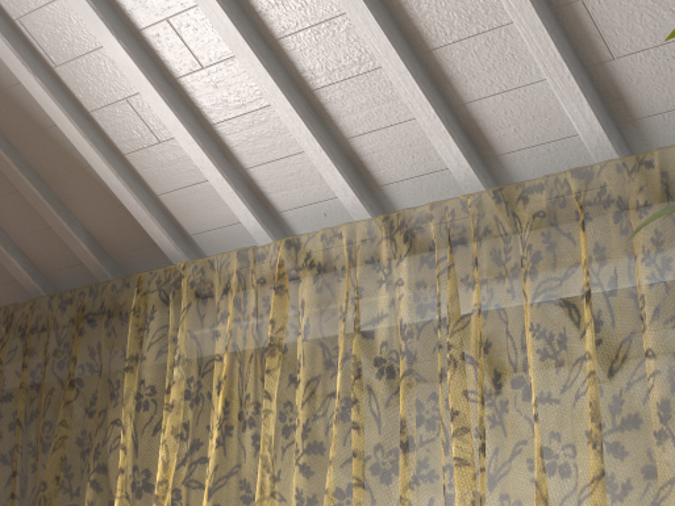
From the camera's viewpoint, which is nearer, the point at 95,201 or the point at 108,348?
the point at 95,201

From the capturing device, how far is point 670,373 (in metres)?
11.0

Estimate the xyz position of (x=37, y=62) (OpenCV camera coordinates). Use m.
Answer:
(-1.03, -0.65, 3.92)

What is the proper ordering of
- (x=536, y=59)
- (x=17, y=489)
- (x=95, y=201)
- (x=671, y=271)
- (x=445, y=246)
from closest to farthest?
(x=536, y=59), (x=95, y=201), (x=671, y=271), (x=445, y=246), (x=17, y=489)

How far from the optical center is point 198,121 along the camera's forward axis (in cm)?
388

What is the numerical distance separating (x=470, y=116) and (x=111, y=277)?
177 centimetres

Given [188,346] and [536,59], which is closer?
[536,59]

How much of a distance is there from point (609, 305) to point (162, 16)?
856 centimetres

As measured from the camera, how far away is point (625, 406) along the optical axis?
1090cm

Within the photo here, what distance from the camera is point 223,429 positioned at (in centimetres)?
1376

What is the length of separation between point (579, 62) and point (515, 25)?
7.9 inches

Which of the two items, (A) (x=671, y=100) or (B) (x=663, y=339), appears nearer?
(A) (x=671, y=100)

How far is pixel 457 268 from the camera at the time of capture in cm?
1219

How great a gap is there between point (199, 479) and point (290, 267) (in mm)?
2746

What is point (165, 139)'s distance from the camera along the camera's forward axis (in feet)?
13.1

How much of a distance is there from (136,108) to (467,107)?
1.17 m

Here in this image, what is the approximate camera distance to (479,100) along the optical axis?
11.3ft

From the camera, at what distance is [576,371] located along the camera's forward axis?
36.6 ft

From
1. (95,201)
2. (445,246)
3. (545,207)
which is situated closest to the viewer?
(95,201)

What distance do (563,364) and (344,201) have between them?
808 cm

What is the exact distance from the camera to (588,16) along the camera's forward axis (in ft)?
10.3

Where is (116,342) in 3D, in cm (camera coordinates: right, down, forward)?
(-274, 111, 1432)

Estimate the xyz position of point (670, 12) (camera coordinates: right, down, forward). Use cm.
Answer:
(84, -61, 304)
